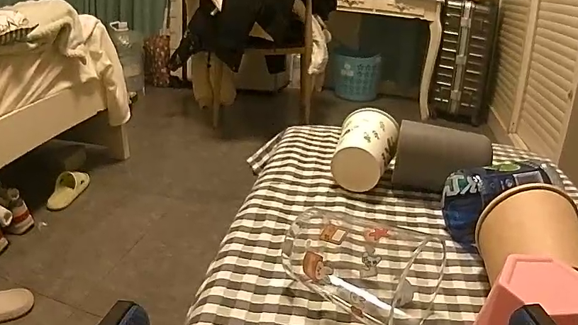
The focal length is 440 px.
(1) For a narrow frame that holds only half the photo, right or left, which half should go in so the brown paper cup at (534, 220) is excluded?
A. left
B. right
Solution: A.
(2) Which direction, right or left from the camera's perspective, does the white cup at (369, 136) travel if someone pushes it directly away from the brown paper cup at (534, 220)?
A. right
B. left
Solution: B.
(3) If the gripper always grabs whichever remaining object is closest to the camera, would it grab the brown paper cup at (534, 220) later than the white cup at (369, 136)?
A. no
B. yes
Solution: A.
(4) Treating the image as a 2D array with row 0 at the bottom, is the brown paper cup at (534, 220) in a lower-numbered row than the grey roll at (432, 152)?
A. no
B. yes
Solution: B.
